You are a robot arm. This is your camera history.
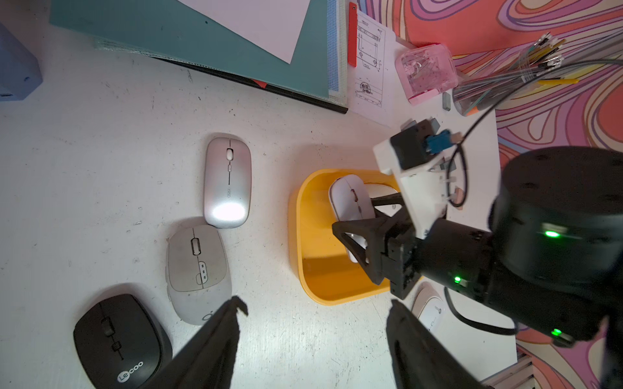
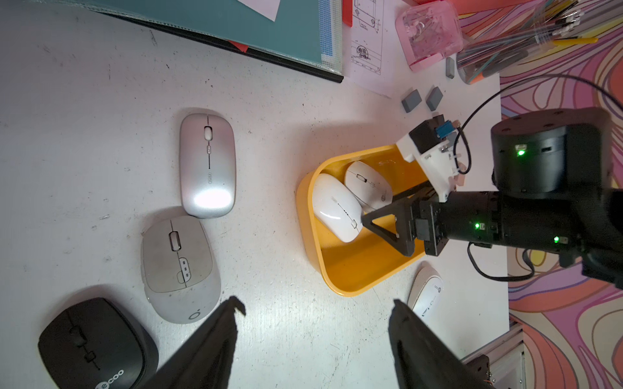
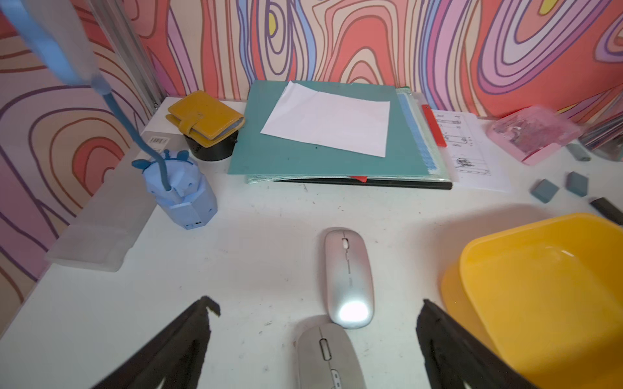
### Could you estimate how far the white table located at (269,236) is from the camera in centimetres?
30.4 cm.

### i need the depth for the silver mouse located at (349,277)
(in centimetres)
25.7 cm.

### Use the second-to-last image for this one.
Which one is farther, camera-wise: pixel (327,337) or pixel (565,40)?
Pixel (565,40).

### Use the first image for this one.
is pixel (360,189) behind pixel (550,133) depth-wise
Nope.

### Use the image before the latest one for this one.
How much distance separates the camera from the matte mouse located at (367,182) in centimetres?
33.8 cm.

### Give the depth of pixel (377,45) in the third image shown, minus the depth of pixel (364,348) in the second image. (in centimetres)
7.1 cm.

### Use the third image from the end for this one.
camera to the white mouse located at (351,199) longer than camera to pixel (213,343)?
Yep.

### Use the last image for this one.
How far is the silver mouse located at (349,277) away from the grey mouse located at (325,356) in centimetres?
7.9 cm.

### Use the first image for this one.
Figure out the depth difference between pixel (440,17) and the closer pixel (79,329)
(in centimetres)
27.2 cm.

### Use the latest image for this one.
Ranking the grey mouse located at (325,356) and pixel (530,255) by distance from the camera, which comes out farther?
Pixel (530,255).

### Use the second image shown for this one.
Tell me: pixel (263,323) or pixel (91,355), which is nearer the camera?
Pixel (91,355).

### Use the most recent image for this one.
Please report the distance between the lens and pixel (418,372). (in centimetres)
22.9 cm.

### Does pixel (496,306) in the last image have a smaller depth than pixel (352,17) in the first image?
Yep.

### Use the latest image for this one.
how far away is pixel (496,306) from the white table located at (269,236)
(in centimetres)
29.9 cm.

